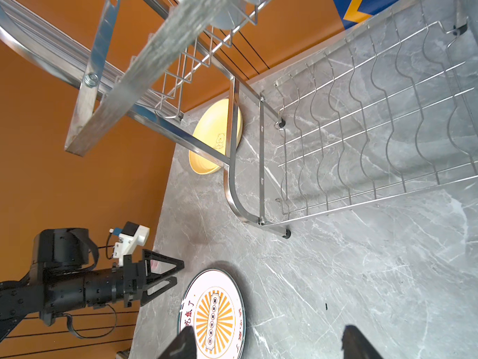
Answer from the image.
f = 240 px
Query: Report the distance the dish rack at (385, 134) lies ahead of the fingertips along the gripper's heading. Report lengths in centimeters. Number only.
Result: 30.9
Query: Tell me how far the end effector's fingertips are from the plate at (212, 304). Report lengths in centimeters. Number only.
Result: 44.6
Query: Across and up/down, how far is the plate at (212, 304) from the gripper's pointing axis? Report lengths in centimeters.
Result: left 11.5, down 31.6
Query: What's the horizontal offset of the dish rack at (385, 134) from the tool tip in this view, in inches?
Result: right 7.3
